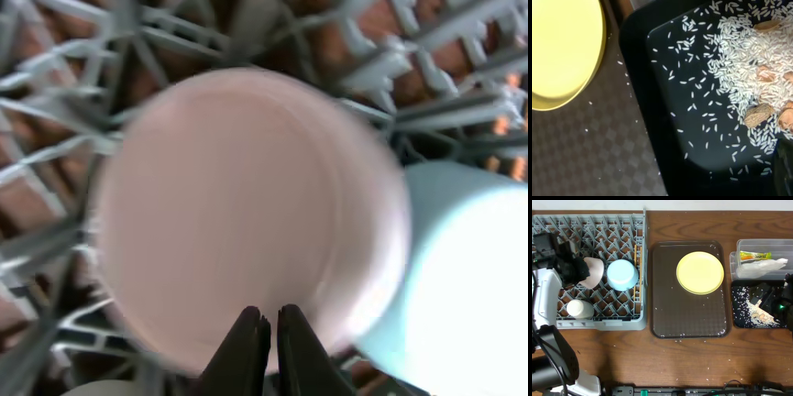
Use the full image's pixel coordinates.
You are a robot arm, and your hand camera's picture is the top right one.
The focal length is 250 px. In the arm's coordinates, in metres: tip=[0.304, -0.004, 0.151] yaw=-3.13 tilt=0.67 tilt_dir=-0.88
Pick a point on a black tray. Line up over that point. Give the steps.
Black tray: at (659, 103)
Where the gripper would land: (720, 117)
Error right in the image ≈ -0.061 m
Error up in the image ≈ 0.010 m
Image right, in the arm's axes = (cos(yaw), sin(yaw)) = (cos(-3.13), sin(-3.13)) = (-1.000, -0.012)
Image up, in the arm's axes = (-sin(yaw), cos(yaw)) = (0.012, -1.000)
Move = error right * image right + error up * image up = -0.061 * (-1.000, -0.012) + 0.010 * (0.012, -1.000) = (0.061, -0.009) m
Target = tip + move = (0.304, -0.004) + (0.061, -0.009) = (0.365, -0.013) m
Distance to move = sqrt(0.061^2 + (-0.009)^2) = 0.062 m
Lined up already (within 0.02 m)? 0.062 >= 0.02, so no
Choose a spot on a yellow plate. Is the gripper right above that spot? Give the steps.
Yellow plate: at (550, 37)
Where the gripper would land: (720, 117)
Error right in the image ≈ -0.216 m
Error up in the image ≈ 0.091 m
Image right, in the arm's axes = (cos(yaw), sin(yaw)) = (cos(-3.13), sin(-3.13)) = (-1.000, -0.012)
Image up, in the arm's axes = (-sin(yaw), cos(yaw)) = (0.012, -1.000)
Move = error right * image right + error up * image up = -0.216 * (-1.000, -0.012) + 0.091 * (0.012, -1.000) = (0.217, -0.088) m
Target = tip + move = (0.304, -0.004) + (0.217, -0.088) = (0.521, -0.092) m
Distance to move = sqrt(0.217^2 + (-0.088)^2) = 0.234 m
Lined up (within 0.02 m)? 0.234 >= 0.02, so no
